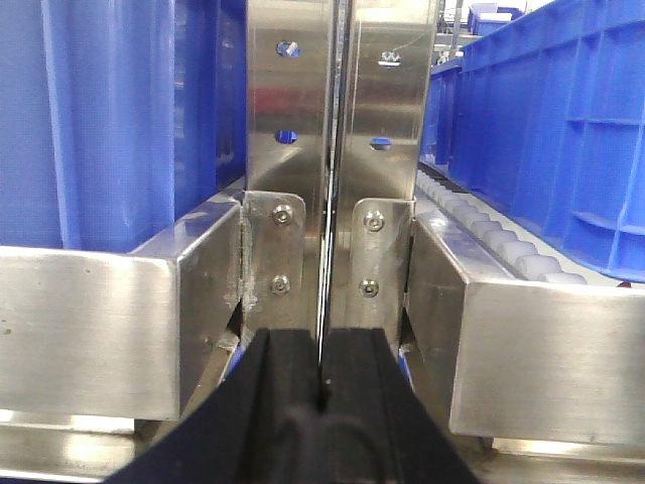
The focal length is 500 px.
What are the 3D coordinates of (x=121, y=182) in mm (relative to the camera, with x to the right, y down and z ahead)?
(-91, -18, 243)

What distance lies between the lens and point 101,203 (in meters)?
0.238

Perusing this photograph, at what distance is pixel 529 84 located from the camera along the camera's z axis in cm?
36.2

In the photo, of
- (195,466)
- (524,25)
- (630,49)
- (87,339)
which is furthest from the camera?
(524,25)

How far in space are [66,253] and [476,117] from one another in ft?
1.443

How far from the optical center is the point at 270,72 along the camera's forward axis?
267 millimetres

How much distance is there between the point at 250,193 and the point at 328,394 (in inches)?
8.88

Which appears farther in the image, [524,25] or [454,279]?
[524,25]

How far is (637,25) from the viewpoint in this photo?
0.241m

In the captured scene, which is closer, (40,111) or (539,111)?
(40,111)

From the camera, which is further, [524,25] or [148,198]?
[524,25]

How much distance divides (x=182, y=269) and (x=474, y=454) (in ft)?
0.554

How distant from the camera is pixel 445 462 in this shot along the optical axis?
0.068 metres

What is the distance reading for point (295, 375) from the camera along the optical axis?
3.62 inches

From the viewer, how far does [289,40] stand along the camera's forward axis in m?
0.267

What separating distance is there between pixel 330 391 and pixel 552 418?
15.8cm

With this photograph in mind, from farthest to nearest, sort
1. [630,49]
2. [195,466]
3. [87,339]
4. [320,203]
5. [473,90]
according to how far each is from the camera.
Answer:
[473,90], [320,203], [630,49], [87,339], [195,466]

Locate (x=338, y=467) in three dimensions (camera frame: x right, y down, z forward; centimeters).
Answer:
(0.4, 3.3, 6.7)

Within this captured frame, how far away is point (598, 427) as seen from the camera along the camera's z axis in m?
0.202

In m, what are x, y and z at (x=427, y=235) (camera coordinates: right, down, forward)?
(0.066, 0.009, 0.278)

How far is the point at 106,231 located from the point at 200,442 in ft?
0.624

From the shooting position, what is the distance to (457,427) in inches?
8.06

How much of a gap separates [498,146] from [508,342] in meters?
0.288
